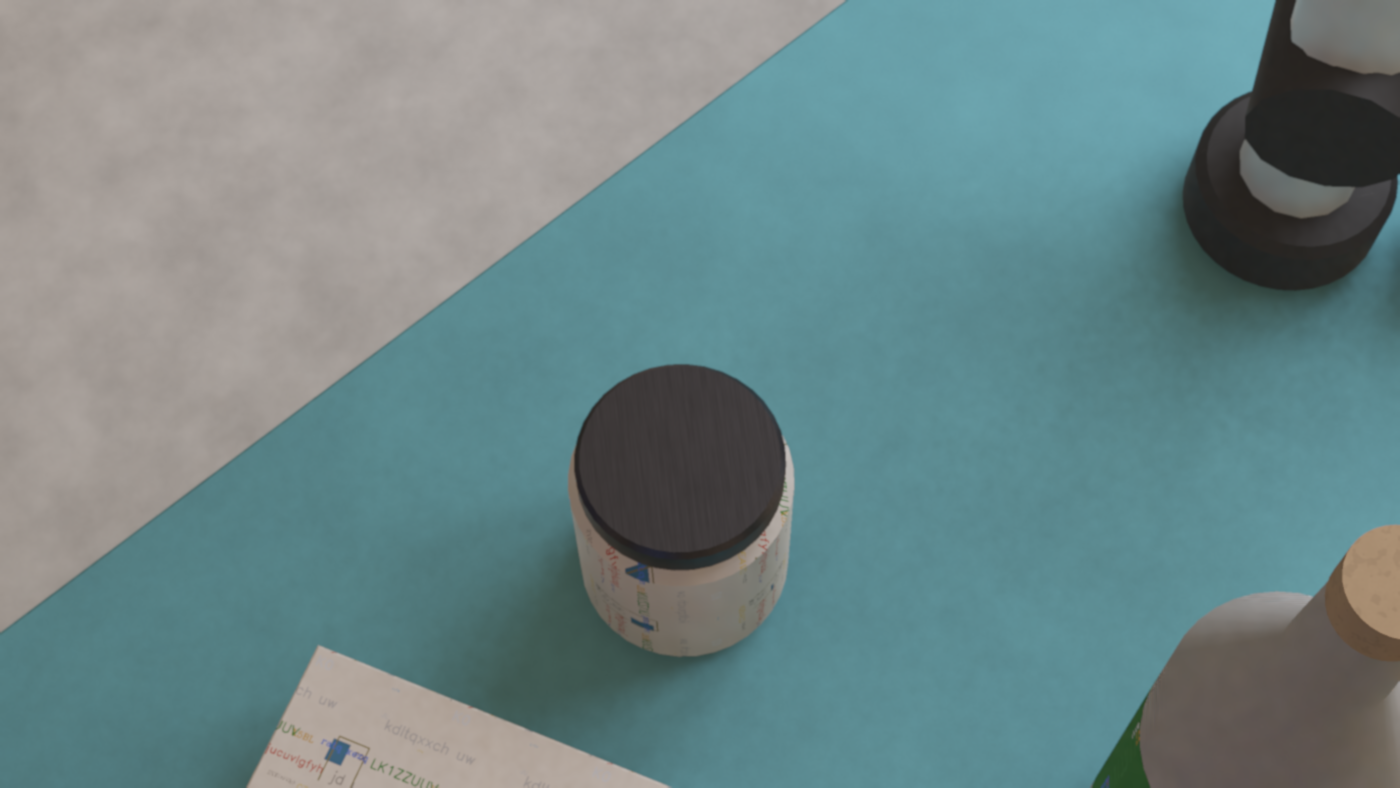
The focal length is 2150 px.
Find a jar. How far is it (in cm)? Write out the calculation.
Position in the image: (682, 509)
Edges: (571, 510), (791, 510)
Span in pixels = 791 - 571 = 220 px
Physical span: about 7.8 cm
Depth = focal length * physical span / span in pixels = 2150 * 7.8 / 220 = 76.2 cm
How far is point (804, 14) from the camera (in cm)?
187.0
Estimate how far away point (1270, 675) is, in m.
0.588
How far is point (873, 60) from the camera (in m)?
0.949
